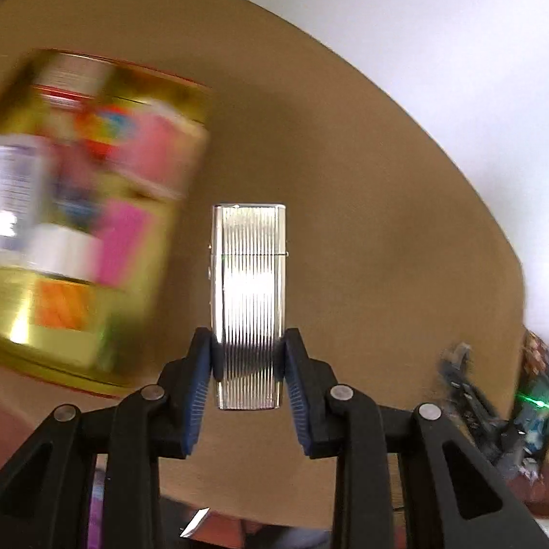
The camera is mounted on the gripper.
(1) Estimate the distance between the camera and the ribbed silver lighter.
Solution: 0.109 m.
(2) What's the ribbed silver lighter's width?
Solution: 0.027 m.
